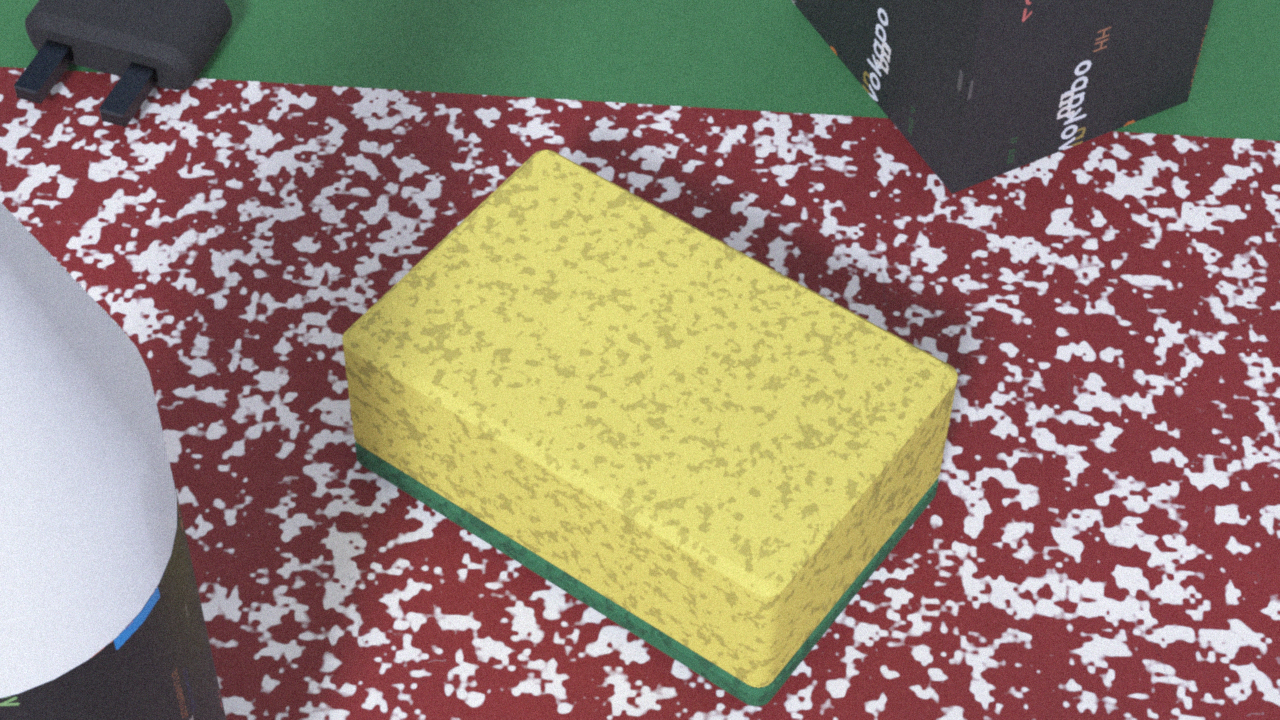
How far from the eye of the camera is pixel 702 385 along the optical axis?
0.472m

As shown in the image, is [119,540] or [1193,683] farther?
[1193,683]

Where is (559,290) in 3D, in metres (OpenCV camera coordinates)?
(-0.016, -0.014, 0.487)

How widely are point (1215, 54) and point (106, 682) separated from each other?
0.348 metres

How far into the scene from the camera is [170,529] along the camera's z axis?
1.161ft

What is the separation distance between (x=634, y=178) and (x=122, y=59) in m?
0.124

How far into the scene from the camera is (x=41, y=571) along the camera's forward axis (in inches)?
12.77

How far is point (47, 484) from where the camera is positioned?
32.0cm

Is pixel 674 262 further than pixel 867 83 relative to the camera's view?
No

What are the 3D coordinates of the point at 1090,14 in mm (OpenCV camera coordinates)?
(99, -76, 537)

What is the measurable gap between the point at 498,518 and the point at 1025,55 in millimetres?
158

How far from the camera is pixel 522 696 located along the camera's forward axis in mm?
475

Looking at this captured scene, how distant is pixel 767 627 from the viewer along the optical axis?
17.78 inches

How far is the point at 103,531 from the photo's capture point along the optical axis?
33.0 centimetres

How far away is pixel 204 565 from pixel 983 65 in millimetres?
198

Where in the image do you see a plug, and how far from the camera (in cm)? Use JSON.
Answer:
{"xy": [122, 46], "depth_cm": 57.1}

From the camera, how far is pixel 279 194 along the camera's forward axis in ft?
1.833

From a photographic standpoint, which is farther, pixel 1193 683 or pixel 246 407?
pixel 246 407
